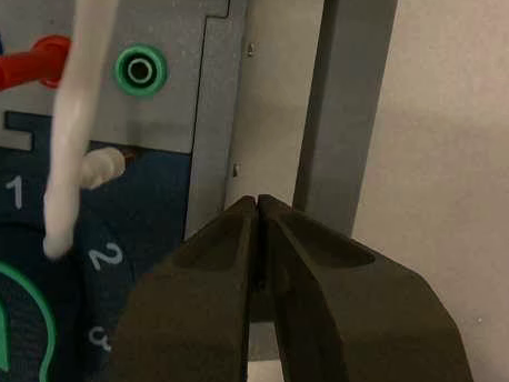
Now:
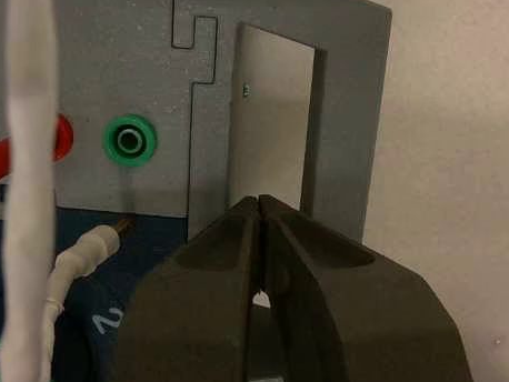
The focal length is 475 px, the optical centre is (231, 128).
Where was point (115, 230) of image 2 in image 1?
[122, 154]
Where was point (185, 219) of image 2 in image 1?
[189, 155]
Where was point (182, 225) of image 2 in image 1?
[186, 162]
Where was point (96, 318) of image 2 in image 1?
[92, 253]
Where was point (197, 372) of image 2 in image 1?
on the gripper
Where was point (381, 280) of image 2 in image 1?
on the gripper
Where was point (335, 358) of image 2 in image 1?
on the gripper
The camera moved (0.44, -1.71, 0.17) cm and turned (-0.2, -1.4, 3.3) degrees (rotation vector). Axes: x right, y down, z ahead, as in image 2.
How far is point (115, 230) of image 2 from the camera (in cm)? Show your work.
Match in image 1: (122, 154)
Lens distortion: small
With the camera's turn undone = (122, 154) rotated by (0.2, 1.4, -3.3) degrees = (136, 158)
Parallax in y = 158 - 230 = -72 px
Pixels from centre = 158 - 128 = 30 px
Depth = (focal length × move down - pixels from centre × move ahead) / parallax = (475 × (-1.71) - 30 × 0.17) / (-72) = (-812.25 - 5.1) / (-72) = -817.35 / (-72) = 11.4 cm
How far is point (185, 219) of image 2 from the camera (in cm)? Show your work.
Match in image 1: (189, 155)
Lens distortion: small
With the camera's turn undone = (189, 155) rotated by (0.2, 1.4, -3.3) degrees = (202, 155)
Parallax in y = 155 - 219 = -64 px
Pixels from centre = 155 - 128 = 27 px
Depth = (focal length × move down - pixels from centre × move ahead) / parallax = (475 × (-1.71) - 27 × 0.17) / (-64) = (-812.25 - 4.59) / (-64) = -816.84 / (-64) = 12.8 cm
